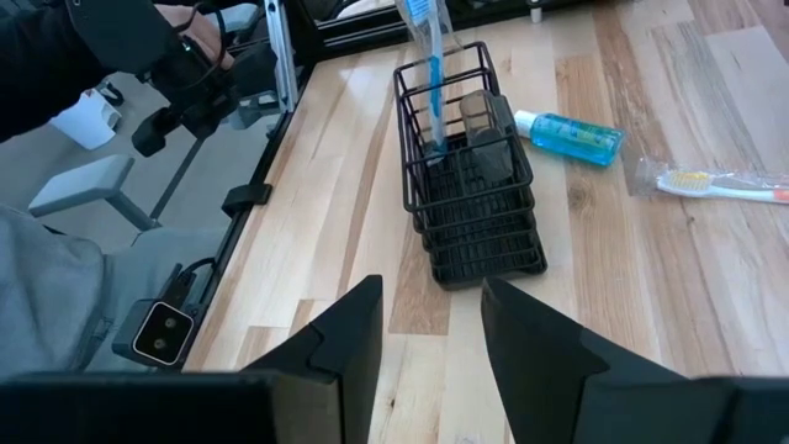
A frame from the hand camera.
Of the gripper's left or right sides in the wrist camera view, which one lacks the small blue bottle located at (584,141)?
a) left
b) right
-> a)
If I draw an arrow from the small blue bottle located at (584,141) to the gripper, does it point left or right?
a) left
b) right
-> a)
